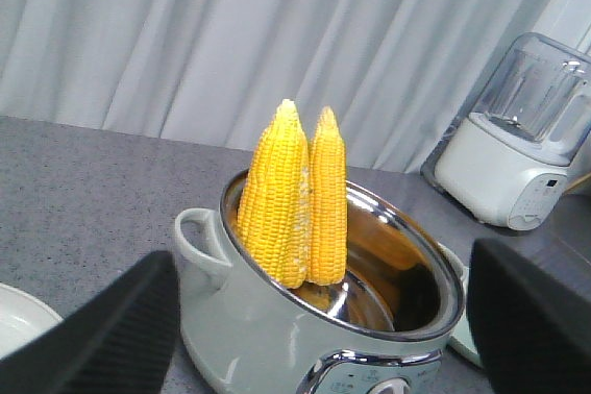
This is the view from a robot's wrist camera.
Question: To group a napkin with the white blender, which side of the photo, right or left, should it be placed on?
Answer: right

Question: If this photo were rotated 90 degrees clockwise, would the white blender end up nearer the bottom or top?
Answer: bottom

